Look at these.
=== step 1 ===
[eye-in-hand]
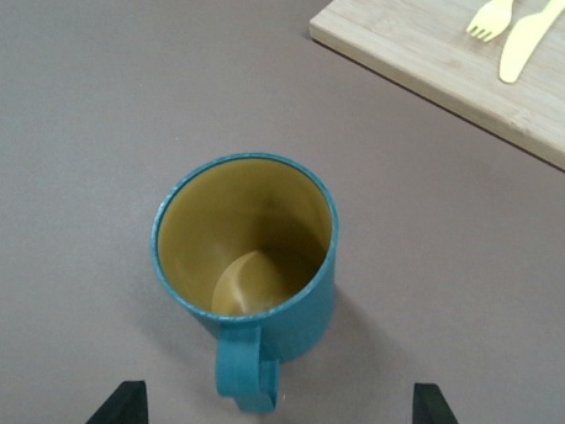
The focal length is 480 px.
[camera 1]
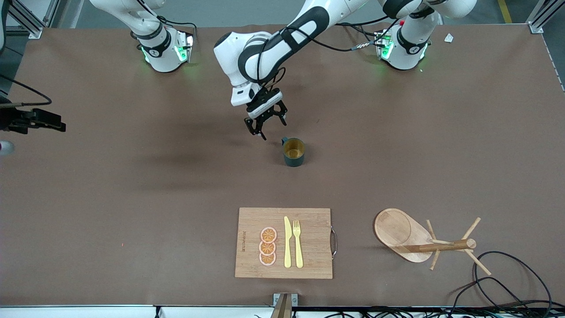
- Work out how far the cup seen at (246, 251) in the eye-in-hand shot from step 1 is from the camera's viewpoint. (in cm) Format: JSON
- {"estimate_cm": 30.6}
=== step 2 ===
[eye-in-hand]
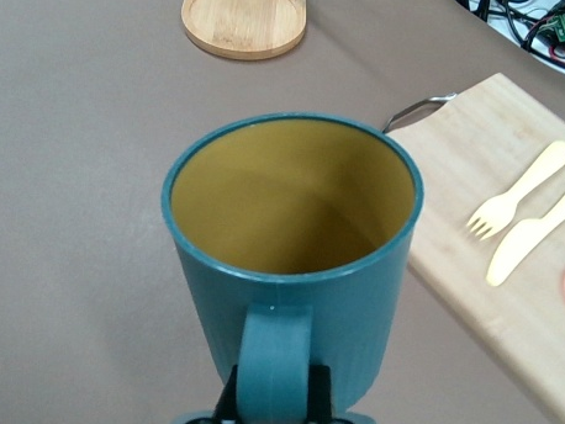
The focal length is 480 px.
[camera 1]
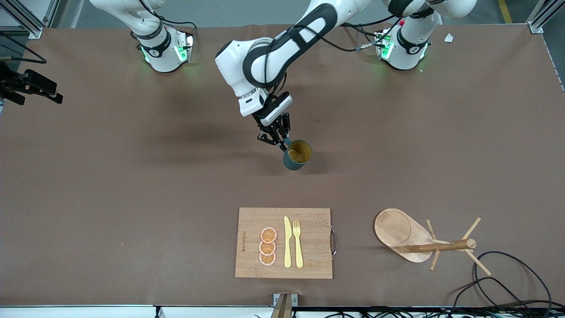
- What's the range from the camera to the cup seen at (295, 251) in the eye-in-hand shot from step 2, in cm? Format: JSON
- {"estimate_cm": 22.5}
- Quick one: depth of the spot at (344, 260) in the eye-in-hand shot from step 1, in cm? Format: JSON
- {"estimate_cm": 30.4}
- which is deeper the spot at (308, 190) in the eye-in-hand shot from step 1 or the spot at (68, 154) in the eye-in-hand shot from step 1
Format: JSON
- {"estimate": "spot at (68, 154) in the eye-in-hand shot from step 1"}
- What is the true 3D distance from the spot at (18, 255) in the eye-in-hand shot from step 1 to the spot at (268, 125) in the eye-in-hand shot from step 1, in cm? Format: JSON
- {"estimate_cm": 19.7}
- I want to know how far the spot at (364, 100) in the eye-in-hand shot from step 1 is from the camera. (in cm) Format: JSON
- {"estimate_cm": 37.1}
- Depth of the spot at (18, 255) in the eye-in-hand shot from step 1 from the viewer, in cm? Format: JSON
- {"estimate_cm": 33.0}
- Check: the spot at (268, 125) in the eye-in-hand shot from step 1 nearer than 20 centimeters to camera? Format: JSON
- {"estimate": false}
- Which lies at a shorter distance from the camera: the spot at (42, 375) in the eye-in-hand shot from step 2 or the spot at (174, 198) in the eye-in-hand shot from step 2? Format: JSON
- {"estimate": "spot at (174, 198) in the eye-in-hand shot from step 2"}
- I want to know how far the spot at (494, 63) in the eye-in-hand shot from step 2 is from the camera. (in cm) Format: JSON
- {"estimate_cm": 53.9}
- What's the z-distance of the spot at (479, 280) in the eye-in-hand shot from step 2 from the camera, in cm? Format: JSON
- {"estimate_cm": 35.8}
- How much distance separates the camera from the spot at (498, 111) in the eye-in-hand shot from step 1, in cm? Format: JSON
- {"estimate_cm": 33.2}
